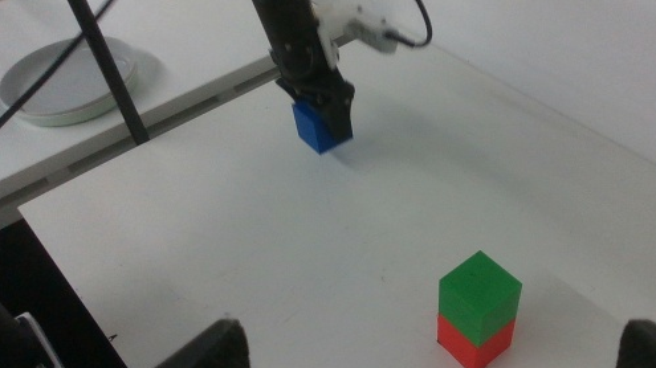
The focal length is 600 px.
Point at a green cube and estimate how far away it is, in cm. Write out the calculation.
Location: (477, 287)
Endpoints: (451, 272), (507, 322)
Apparent span = √((507 − 451)² + (322 − 272)²) = 75 px
Real span ≈ 6.6 cm
Distance = focal length × real span ÷ apparent span = 600 × 6.6 ÷ 75 = 52.8 cm
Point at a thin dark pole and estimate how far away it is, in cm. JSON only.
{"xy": [142, 135], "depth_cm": 76.2}
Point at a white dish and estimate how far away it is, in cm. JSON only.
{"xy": [72, 99], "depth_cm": 81.7}
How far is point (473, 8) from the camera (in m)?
0.83
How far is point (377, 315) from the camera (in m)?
0.60
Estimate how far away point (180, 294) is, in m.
0.62
